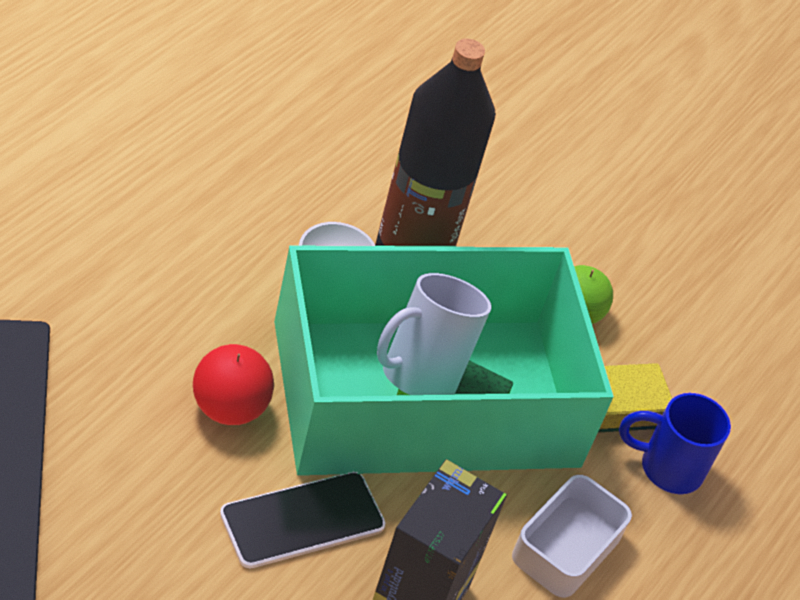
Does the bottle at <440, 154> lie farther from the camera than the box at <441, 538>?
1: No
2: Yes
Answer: 2
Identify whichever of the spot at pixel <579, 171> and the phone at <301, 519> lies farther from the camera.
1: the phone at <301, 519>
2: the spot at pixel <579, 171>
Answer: 2
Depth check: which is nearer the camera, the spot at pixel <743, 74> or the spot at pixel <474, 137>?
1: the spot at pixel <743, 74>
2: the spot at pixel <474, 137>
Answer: 2
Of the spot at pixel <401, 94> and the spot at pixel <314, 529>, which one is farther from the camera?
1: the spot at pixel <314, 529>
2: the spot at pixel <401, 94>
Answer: 2
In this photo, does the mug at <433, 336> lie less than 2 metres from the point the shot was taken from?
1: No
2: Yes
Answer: 2
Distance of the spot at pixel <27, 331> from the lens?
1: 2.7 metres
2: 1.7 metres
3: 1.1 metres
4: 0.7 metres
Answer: 2
